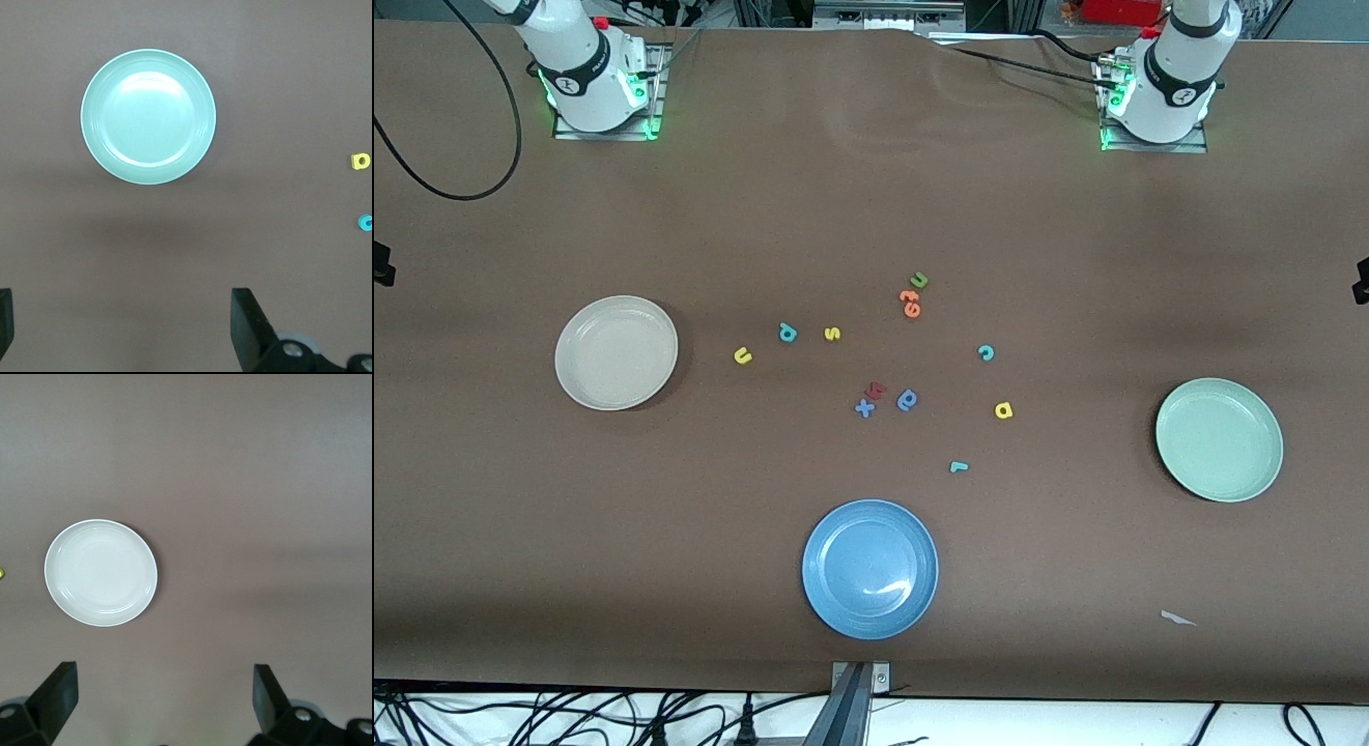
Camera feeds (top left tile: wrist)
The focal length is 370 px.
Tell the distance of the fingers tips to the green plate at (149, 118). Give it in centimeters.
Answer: 41.5 cm
